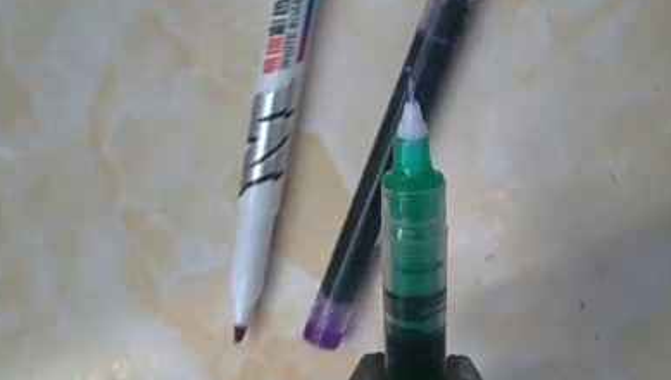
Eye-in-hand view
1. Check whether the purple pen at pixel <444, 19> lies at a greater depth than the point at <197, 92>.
no
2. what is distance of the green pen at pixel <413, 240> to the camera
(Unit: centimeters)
10.7 cm
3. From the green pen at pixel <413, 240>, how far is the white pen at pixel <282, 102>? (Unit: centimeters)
7.9 cm
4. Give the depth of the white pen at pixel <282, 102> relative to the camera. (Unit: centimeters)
17.8 cm
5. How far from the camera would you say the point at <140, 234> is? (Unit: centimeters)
20.7 cm
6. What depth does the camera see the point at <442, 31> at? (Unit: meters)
0.162 m
